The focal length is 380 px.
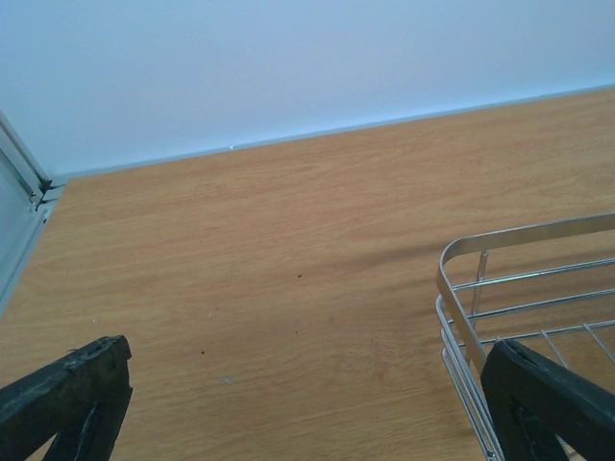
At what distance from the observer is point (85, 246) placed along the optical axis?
38.8 centimetres

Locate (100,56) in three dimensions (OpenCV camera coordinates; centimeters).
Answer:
(-22.9, -19.3, 41.9)

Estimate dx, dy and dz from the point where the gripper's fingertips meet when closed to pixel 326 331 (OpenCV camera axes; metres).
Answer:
(0.016, 0.047, 0.197)

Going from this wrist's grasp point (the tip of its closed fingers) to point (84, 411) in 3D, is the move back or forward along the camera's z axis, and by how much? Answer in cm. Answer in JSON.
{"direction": "back", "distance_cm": 1.8}

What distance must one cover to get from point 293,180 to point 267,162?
0.050 m

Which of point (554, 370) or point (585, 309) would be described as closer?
point (554, 370)

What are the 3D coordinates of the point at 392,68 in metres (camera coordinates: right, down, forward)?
(0.114, -0.206, 0.485)

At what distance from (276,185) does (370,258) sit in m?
0.149

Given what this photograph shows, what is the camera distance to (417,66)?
0.489 meters

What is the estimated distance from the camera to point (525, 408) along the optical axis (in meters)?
0.078

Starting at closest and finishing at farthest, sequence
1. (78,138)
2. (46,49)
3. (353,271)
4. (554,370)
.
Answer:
(554,370) < (353,271) < (46,49) < (78,138)

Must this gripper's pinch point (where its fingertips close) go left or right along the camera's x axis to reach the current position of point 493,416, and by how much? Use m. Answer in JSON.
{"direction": "right", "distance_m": 0.045}

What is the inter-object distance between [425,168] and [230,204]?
0.734ft

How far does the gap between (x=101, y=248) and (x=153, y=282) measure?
86 millimetres

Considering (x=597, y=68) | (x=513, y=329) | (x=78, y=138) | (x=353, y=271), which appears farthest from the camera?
(x=597, y=68)

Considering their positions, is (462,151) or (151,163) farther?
(151,163)

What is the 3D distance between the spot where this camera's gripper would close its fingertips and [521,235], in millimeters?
159

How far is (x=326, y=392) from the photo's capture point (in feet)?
0.849

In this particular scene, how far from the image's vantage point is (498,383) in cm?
8.8

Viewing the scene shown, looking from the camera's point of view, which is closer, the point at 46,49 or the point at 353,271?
the point at 353,271

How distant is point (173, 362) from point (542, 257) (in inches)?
12.50

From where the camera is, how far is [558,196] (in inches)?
14.80

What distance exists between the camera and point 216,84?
18.20 inches

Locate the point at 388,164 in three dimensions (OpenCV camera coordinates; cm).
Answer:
(9.9, -7.4, 44.0)

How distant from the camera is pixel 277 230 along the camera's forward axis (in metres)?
0.377

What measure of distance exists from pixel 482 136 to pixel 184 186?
1.209 feet

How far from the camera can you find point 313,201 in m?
0.405
